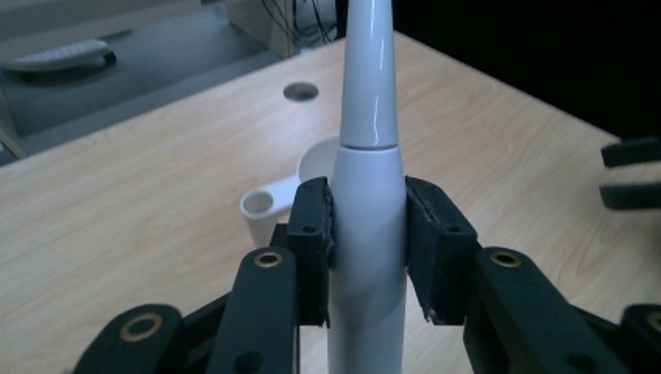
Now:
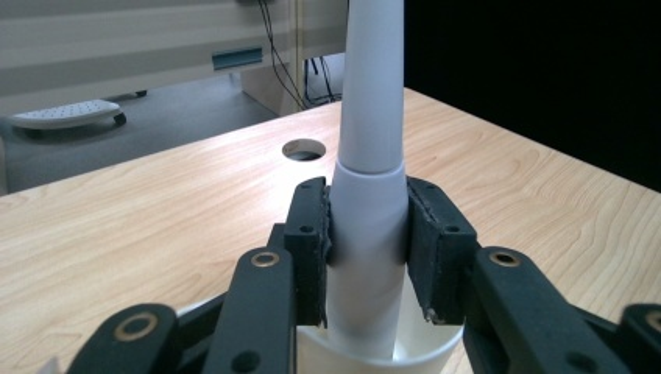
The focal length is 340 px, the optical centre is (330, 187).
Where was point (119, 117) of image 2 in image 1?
[109, 56]
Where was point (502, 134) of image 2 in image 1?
[465, 71]
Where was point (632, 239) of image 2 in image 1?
[543, 153]
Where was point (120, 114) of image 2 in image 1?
[110, 53]
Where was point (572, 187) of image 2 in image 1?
[511, 116]
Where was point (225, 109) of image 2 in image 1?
[214, 43]
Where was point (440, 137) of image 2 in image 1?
[412, 76]
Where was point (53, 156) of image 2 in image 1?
[52, 99]
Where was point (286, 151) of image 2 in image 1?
[285, 93]
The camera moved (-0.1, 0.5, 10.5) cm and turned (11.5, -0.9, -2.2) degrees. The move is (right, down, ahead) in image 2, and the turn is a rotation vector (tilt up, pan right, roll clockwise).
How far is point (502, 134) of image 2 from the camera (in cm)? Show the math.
Match in image 1: (465, 71)
Lens distortion: small
Corrected for the turn = (465, 71) rotated by (-11.5, 0.9, 2.2) degrees = (468, 148)
Shift in x = 468 − 502 = -34 px
Pixels from centre = 468 − 330 = 138 px
Depth = (focal length × move right − pixels from centre × move ahead) ÷ shift = (340 × (-0.1) − 138 × 10.5) ÷ (-34) = (-34 − 1449) ÷ (-34) = -1483 ÷ (-34) = 43.6 cm
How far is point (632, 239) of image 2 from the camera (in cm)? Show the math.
Match in image 1: (543, 153)
Lens distortion: small
Corrected for the turn = (543, 153) rotated by (-11.5, 0.9, 2.2) degrees = (551, 230)
Shift in x = 551 − 632 = -81 px
Pixels from centre = 551 − 330 = 221 px
Depth = (focal length × move right − pixels from centre × move ahead) ÷ shift = (340 × (-0.1) − 221 × 10.5) ÷ (-81) = (-34 − 2320.5) ÷ (-81) = -2354.5 ÷ (-81) = 29.1 cm
